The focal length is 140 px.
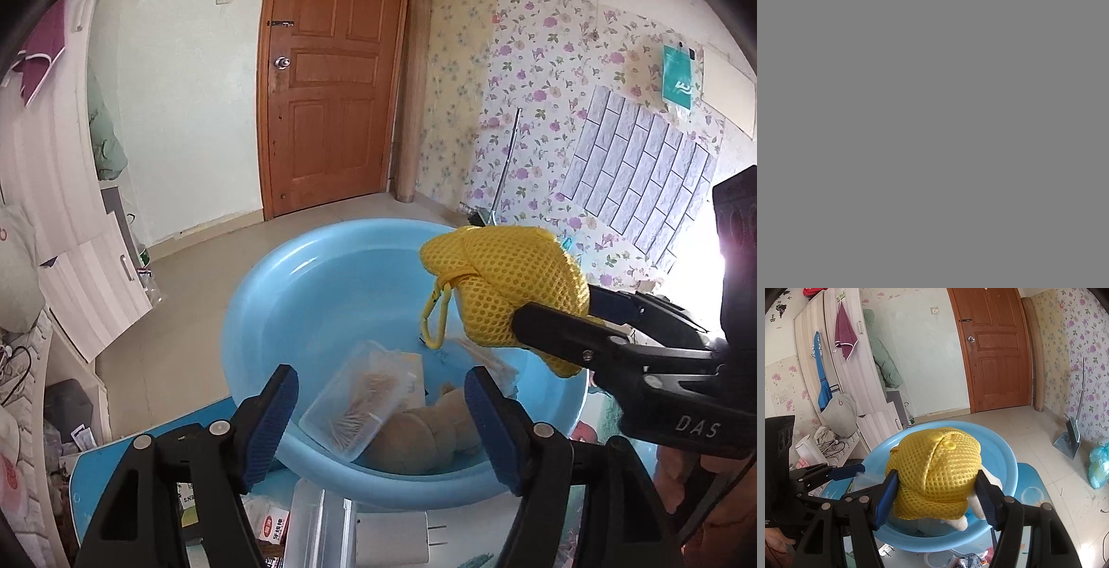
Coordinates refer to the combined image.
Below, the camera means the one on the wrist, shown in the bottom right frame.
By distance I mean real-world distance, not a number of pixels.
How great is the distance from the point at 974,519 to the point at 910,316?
1.62 m

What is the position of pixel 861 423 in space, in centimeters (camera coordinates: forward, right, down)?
(94.1, -56.3, -3.8)

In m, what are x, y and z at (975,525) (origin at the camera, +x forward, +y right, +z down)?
(0.104, 0.036, 0.090)

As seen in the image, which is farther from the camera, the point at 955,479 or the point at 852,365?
the point at 852,365

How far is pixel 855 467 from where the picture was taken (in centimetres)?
17.6

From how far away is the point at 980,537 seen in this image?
15.4 centimetres

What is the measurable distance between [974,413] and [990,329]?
40.23 inches

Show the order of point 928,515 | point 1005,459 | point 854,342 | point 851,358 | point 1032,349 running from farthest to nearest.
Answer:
point 1032,349, point 851,358, point 854,342, point 1005,459, point 928,515

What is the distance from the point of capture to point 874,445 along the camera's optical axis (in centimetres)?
108.3

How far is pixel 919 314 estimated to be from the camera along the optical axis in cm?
108.8

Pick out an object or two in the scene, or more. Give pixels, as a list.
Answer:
- yellow mesh pouch (936, 474)

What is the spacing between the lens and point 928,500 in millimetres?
94

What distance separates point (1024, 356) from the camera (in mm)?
1261

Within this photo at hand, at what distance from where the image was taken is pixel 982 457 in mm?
238

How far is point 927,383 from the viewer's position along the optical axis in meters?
1.50

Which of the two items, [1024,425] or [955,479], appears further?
[1024,425]

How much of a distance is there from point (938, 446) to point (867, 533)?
8.0 cm

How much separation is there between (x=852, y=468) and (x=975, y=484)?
0.559ft
